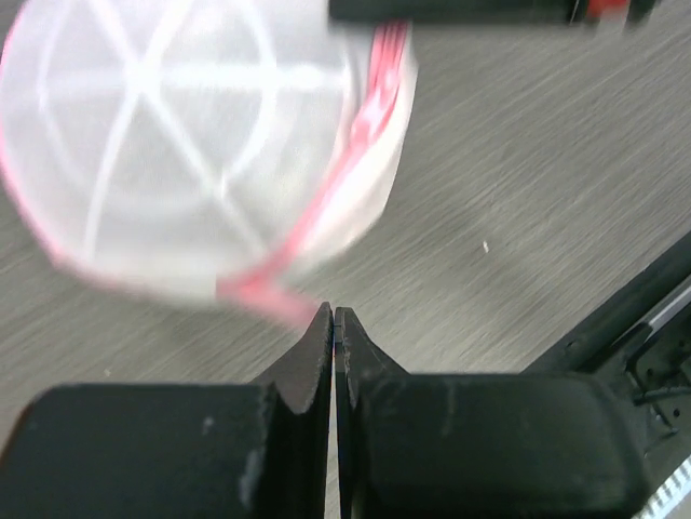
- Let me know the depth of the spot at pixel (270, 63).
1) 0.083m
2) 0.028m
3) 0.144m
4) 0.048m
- 3) 0.144m
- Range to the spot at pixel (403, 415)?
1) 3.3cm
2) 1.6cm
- 1) 3.3cm
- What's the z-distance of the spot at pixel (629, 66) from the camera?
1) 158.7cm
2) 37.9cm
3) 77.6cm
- 2) 37.9cm
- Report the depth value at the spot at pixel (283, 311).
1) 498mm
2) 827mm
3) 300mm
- 3) 300mm
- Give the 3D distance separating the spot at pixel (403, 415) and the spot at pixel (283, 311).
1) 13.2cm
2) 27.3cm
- 2) 27.3cm
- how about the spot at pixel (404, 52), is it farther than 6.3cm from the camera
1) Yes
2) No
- 1) Yes
